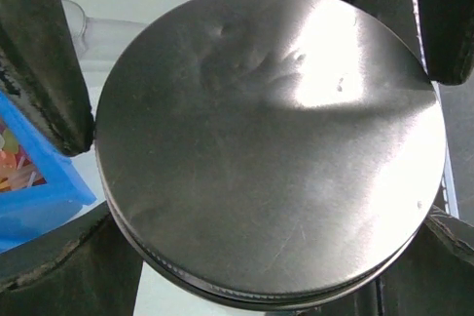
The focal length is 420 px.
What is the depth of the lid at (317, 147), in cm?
9.4
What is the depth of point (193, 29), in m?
0.11
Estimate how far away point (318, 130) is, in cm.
9.6
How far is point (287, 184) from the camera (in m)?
0.09
